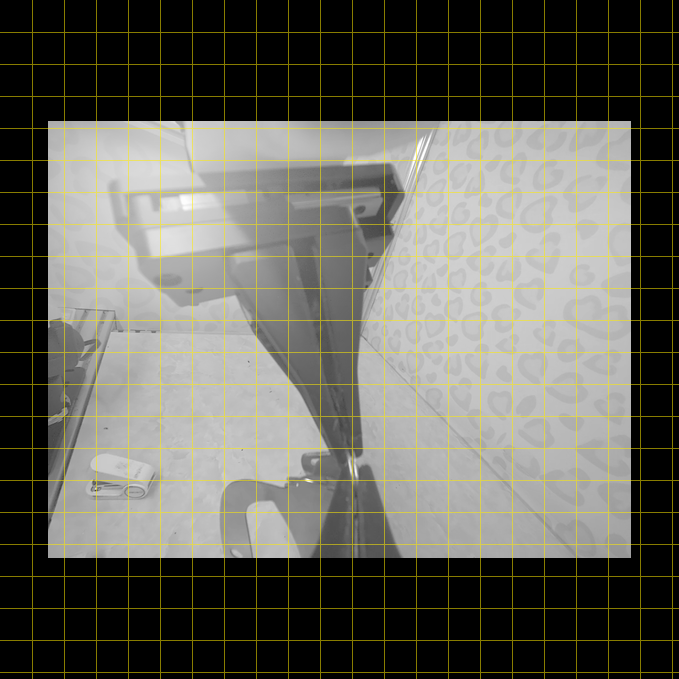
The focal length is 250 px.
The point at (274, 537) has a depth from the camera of 0.327 m.
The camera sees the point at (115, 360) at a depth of 0.503 m.
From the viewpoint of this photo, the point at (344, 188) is 0.100 m away.
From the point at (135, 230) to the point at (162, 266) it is 0.011 m.
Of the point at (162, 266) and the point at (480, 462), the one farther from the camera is the point at (480, 462).
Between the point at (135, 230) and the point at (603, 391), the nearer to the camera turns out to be the point at (135, 230).
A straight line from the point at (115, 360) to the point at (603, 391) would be 0.931 m long.
